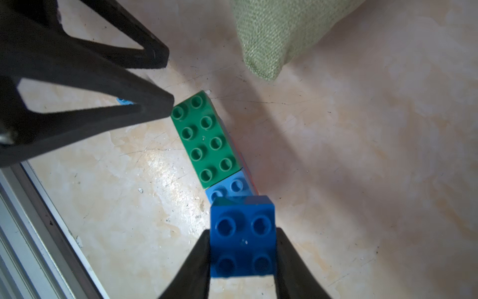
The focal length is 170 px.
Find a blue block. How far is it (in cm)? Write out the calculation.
Location: (243, 217)
Opposite edges: (210, 237), (275, 236)
Span in pixels = √((275 - 210)² + (237 - 236)²) = 65 px
Actual span ≈ 3.3 cm
Depth = focal length × actual span / span in pixels = 170 × 3.3 / 65 = 8.6 cm
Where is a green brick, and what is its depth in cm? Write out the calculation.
Location: (214, 159)
Opposite edges: (186, 99), (224, 179)
Span in pixels = √((224 - 186)² + (179 - 99)²) = 89 px
Actual span ≈ 6.5 cm
Depth = focal length × actual span / span in pixels = 170 × 6.5 / 89 = 12.4 cm
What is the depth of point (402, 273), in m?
0.18
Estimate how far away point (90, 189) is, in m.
0.22
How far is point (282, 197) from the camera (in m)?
0.20
